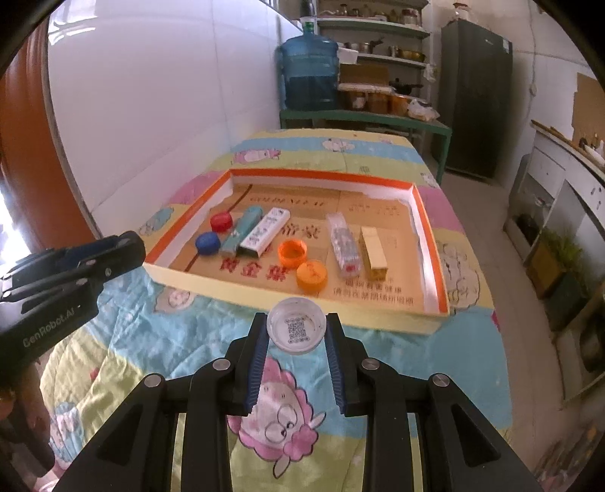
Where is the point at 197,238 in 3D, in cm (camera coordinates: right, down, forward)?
(-12.0, -2.5, 26.1)

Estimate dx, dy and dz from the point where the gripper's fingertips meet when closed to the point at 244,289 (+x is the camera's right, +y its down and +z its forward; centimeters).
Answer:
(-4.4, -1.2, 5.7)

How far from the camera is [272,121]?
0.857 meters

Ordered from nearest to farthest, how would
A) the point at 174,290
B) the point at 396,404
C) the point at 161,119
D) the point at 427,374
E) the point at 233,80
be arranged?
1. the point at 396,404
2. the point at 427,374
3. the point at 174,290
4. the point at 161,119
5. the point at 233,80

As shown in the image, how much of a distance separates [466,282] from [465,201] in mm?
1561

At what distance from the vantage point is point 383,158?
46.1cm

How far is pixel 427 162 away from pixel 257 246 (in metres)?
2.159

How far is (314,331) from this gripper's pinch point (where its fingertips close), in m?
0.017

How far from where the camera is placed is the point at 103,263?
10.4cm

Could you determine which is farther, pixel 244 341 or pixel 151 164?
pixel 151 164

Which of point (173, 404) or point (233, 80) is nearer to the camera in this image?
point (173, 404)

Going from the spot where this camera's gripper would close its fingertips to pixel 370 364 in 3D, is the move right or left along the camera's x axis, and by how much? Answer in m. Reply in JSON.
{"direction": "right", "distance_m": 0.026}

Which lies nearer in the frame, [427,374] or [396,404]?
[396,404]

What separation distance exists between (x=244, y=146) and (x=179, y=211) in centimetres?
32.7

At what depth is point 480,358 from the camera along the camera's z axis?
0.488 ft

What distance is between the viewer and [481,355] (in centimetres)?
15.0

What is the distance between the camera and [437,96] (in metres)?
1.401

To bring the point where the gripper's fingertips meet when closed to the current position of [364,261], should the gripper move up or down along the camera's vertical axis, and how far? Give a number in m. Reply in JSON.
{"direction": "up", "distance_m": 0.035}

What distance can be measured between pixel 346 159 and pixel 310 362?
0.422 meters

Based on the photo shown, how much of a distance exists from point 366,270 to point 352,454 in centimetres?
17.0

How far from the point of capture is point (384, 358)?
16.5cm

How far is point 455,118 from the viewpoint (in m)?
1.315

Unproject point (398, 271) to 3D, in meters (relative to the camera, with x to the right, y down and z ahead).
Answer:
(0.105, 0.013, 0.226)

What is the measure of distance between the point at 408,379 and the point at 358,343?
1.14 inches

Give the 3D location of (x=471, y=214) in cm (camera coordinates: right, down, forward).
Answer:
(114.7, -30.0, 120.9)

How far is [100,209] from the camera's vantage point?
242 millimetres

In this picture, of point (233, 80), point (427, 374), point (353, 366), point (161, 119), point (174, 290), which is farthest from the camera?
point (233, 80)
